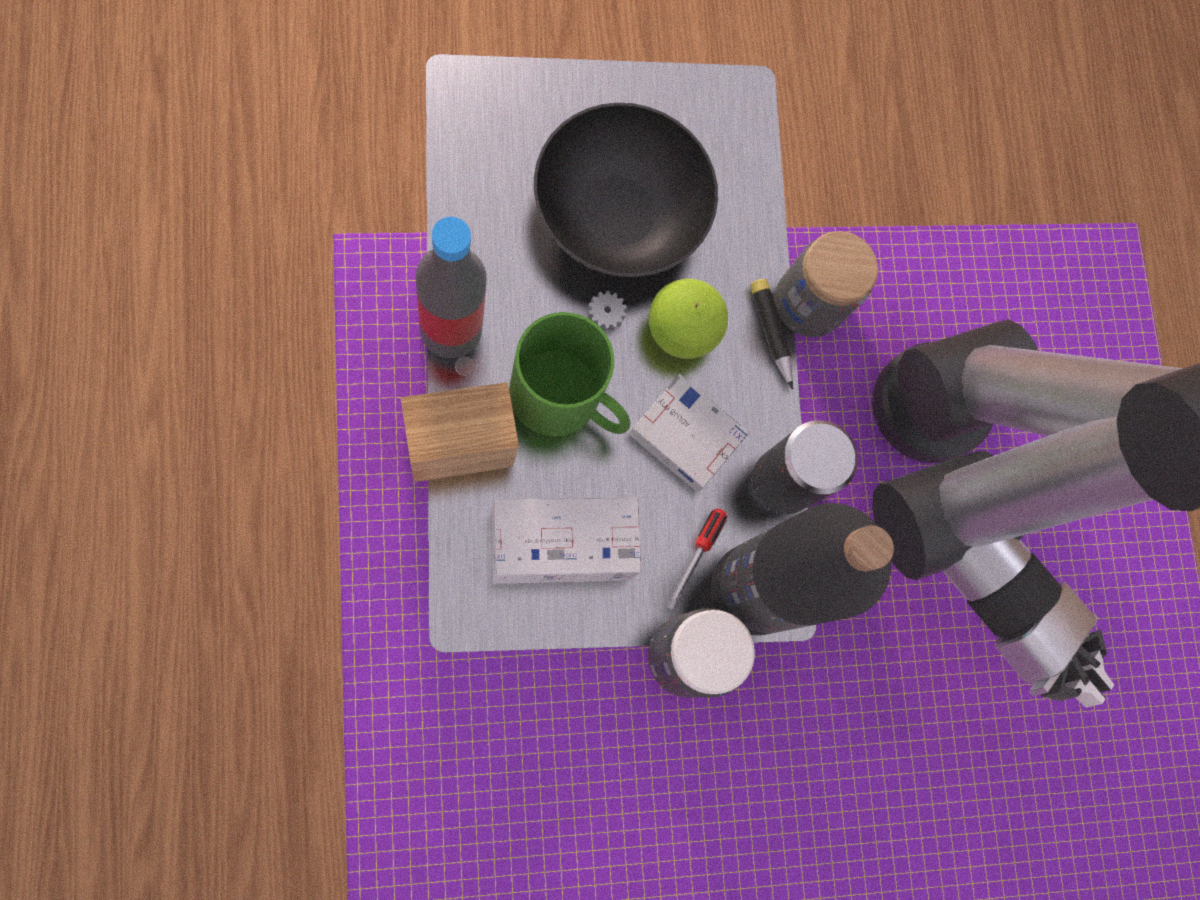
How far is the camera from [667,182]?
1157mm

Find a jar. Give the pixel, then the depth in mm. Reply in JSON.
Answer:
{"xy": [826, 284], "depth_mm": 1054}

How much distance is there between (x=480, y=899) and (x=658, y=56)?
1.682m

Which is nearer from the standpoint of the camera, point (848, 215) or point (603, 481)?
point (603, 481)

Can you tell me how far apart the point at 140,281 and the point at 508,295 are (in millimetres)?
1130

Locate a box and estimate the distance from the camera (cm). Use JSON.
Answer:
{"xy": [688, 433], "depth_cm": 109.0}

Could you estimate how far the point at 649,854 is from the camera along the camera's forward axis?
3.382 ft

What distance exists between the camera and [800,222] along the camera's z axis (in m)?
2.177

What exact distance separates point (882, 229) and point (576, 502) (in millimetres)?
452

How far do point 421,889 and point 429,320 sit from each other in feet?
1.630

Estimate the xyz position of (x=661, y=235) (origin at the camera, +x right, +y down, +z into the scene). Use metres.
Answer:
(0.062, -0.215, 1.150)

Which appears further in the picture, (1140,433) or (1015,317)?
(1015,317)

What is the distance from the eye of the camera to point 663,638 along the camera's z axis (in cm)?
99.8

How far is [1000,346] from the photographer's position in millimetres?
1011

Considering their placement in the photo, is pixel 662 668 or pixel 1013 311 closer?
pixel 662 668

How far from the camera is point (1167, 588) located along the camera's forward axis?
3.765 feet

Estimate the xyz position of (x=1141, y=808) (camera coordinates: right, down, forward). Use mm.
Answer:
(517, 342, 1097)

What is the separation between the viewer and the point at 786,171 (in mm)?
2196

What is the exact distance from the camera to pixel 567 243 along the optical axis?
1.114 metres
